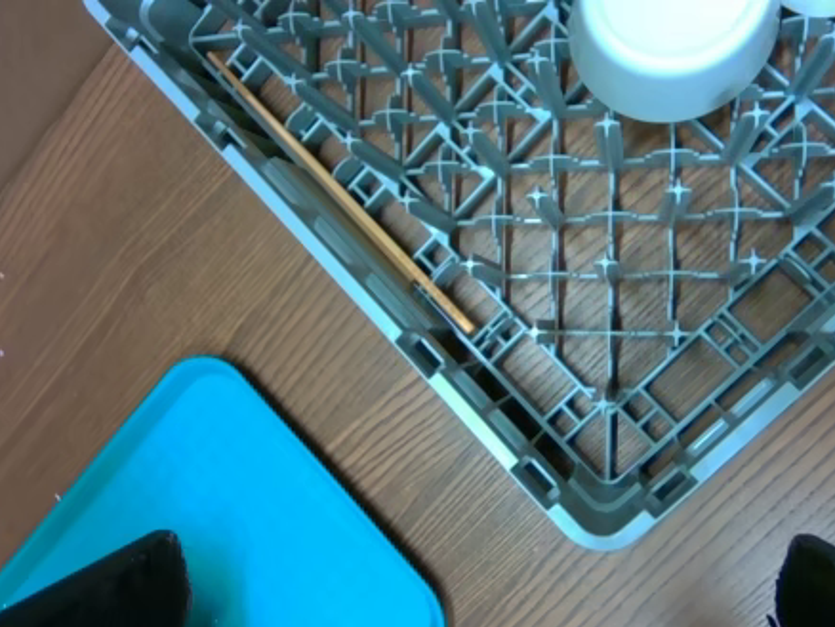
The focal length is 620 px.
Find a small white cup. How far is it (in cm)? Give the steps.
Position in the image: (670, 56)
Endpoints: (574, 60), (765, 60)
Span in pixels = 765 - 574 = 191 px
Actual span: about 10.2 cm
Depth = focal length * actual span / span in pixels = 620 * 10.2 / 191 = 33.1 cm
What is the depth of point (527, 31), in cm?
40.7
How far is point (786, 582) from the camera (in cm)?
9.3
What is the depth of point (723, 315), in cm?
38.4
